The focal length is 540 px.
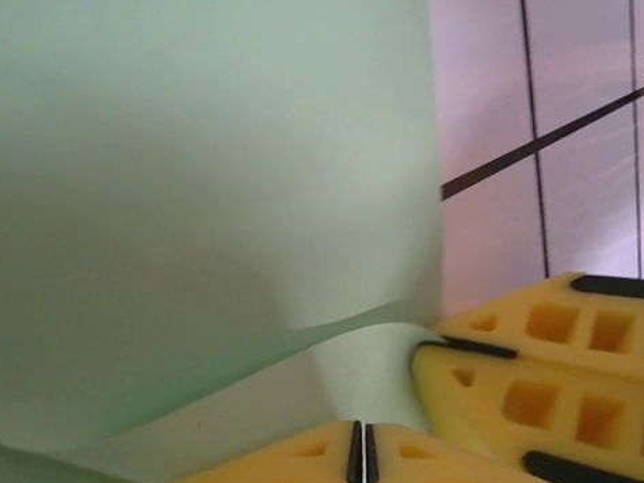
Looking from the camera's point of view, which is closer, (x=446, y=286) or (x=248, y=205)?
(x=248, y=205)

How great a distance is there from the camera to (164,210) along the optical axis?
0.083m

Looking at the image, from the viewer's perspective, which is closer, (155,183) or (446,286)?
(155,183)

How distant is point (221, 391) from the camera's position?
0.091 meters

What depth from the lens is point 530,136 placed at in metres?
0.163

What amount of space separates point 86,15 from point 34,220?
0.092 ft

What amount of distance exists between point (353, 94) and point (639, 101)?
0.189 meters

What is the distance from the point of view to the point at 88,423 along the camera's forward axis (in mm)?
77

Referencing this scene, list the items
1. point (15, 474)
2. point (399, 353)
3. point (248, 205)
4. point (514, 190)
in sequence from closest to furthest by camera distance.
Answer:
1. point (15, 474)
2. point (248, 205)
3. point (399, 353)
4. point (514, 190)

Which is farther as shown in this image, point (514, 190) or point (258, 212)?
point (514, 190)

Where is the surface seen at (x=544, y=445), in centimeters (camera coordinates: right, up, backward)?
(4.1, -3.7, -9.4)

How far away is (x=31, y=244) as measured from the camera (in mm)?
71

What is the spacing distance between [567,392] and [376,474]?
50mm

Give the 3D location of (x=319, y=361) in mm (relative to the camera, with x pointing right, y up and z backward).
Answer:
(0, -24, -106)

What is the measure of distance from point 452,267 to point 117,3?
96mm

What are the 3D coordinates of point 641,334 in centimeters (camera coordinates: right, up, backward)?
(6.6, -1.9, -10.5)

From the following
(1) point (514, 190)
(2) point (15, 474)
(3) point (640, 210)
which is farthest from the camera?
(3) point (640, 210)

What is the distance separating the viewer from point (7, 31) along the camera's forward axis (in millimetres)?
68

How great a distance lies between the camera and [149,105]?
0.264 feet

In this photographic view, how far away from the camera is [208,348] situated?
0.090m

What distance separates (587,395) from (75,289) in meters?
0.092

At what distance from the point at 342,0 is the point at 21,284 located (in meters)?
0.076

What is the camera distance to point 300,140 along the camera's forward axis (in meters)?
0.101
